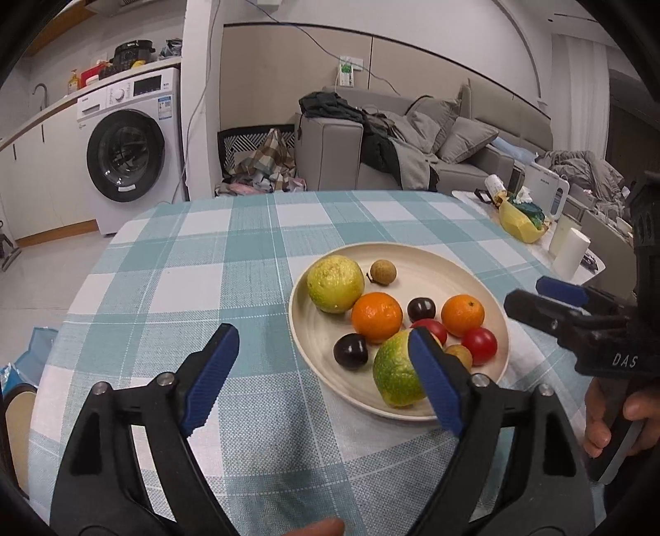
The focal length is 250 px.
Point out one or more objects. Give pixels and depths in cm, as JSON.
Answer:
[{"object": "cream plate", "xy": [433, 268], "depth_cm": 32.0}, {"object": "sofa", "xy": [331, 152], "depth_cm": 126.1}, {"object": "washing machine", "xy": [128, 157], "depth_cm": 122.4}, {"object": "round table", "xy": [248, 248], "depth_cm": 36.8}]

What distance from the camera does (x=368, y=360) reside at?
0.717ft

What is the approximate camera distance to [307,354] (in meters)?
0.202

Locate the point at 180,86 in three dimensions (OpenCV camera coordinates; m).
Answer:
(-0.836, -1.015, 1.056)

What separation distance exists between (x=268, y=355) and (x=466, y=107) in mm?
2842

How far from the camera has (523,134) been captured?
2.203 meters

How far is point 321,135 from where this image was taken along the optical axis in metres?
1.218

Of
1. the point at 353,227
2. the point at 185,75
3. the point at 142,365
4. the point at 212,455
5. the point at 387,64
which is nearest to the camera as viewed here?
the point at 212,455

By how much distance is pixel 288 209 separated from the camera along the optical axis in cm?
48.8

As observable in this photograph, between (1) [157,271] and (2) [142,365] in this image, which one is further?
(1) [157,271]

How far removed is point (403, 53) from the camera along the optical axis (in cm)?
180.6

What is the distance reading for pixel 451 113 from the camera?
163.5 centimetres

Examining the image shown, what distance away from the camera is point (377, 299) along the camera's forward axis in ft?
0.752

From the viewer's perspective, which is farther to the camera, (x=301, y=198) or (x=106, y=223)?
(x=106, y=223)

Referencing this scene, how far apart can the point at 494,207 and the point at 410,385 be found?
1126 mm

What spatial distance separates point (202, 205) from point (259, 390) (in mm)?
423

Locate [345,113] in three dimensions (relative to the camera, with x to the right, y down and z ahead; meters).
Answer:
(0.134, -0.866, 1.326)

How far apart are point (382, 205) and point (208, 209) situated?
369mm
